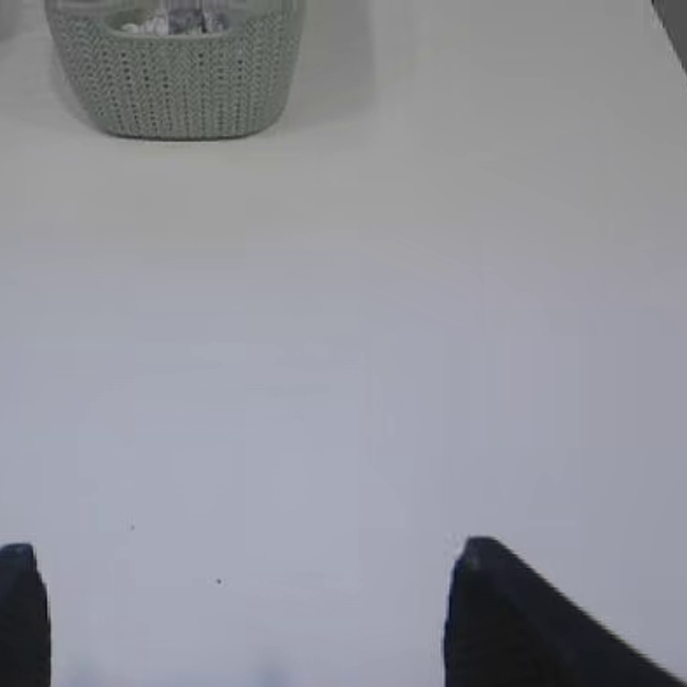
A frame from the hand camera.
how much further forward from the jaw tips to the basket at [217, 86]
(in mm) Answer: 423
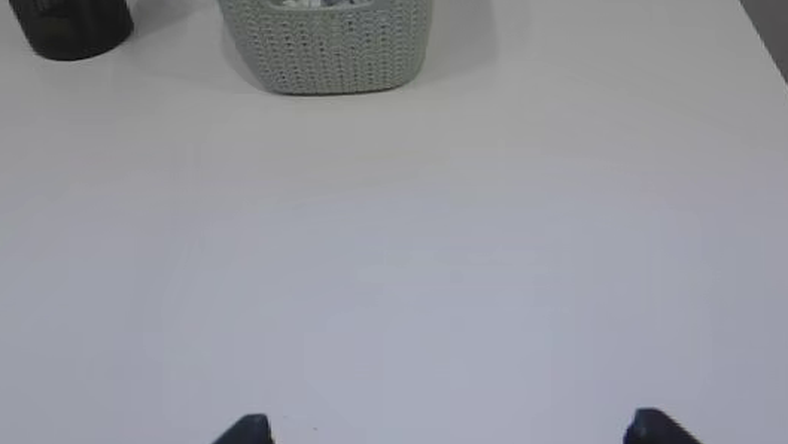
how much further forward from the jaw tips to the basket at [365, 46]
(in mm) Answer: 422
